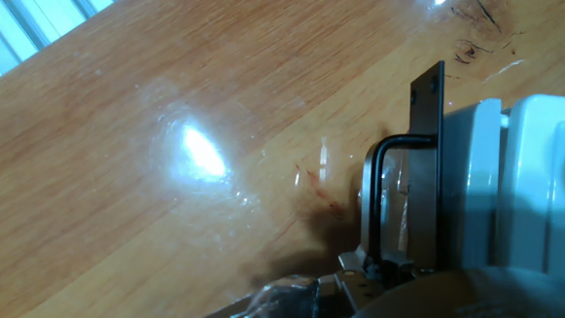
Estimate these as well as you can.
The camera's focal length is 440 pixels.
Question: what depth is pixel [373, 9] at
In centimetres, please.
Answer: 38.5

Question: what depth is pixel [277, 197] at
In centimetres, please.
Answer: 36.9

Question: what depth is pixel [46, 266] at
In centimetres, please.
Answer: 35.1

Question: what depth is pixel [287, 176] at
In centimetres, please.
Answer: 37.1

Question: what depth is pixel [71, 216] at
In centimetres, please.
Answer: 35.5

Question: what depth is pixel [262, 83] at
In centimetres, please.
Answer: 37.4

